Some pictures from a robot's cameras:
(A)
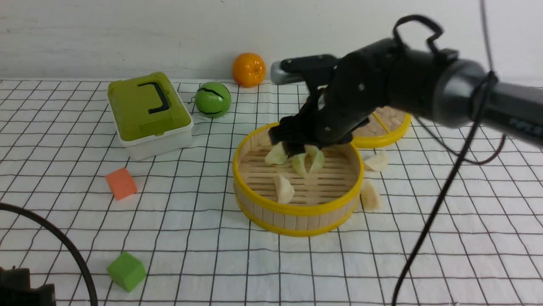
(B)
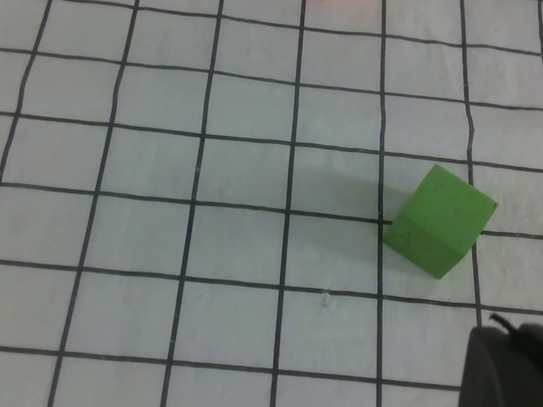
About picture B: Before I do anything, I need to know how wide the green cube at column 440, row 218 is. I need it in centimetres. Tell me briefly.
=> About 3.5 centimetres, judging by the image.
